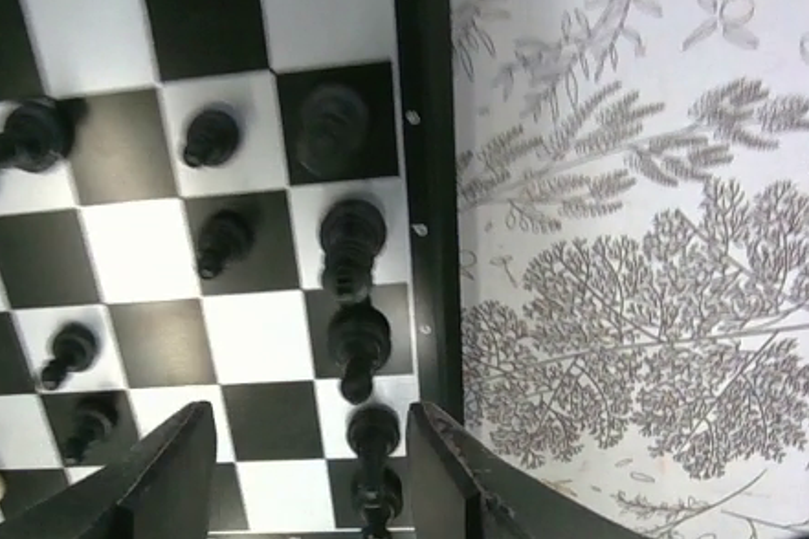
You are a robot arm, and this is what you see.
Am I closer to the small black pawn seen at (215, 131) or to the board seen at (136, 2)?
The small black pawn
